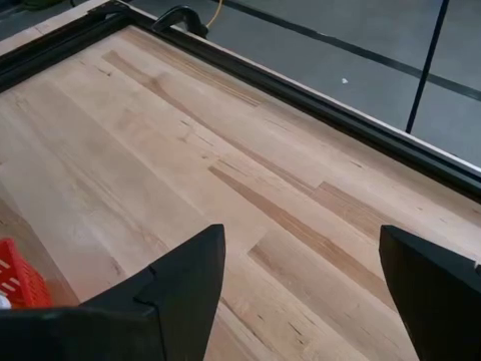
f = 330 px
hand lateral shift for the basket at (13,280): Left 22.5 cm
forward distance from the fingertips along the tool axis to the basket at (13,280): 12.0 cm
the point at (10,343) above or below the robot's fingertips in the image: Below
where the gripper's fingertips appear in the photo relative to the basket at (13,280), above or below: Above
